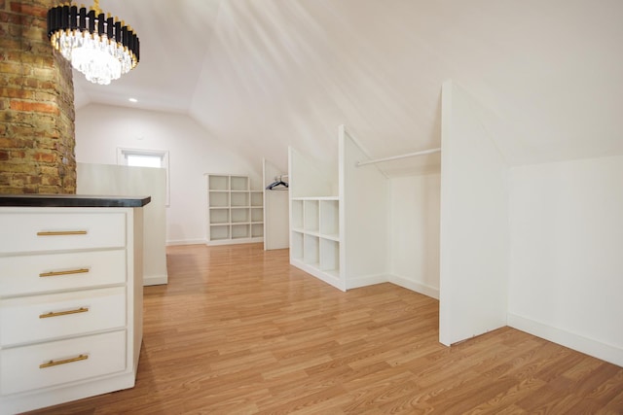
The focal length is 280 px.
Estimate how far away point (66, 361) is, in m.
1.152
